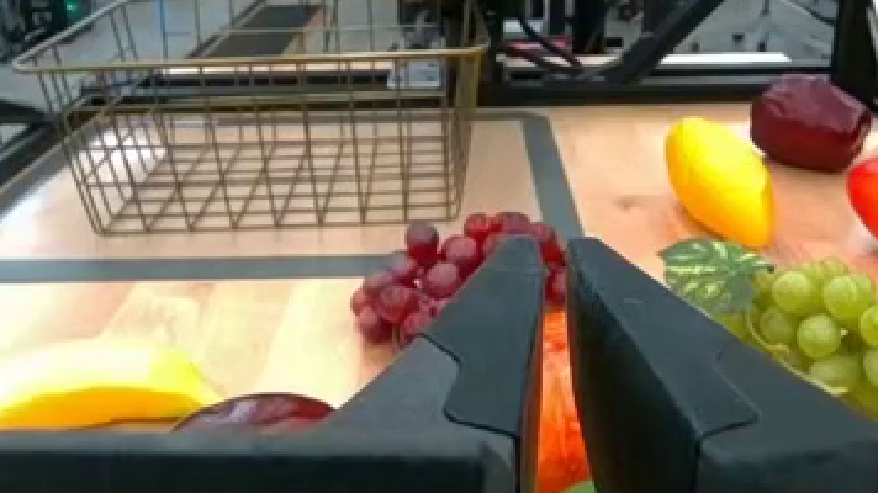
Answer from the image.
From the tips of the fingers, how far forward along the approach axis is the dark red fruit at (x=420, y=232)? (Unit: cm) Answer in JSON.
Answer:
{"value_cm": 28.0}
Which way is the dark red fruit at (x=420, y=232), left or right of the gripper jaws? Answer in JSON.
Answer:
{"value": "left"}
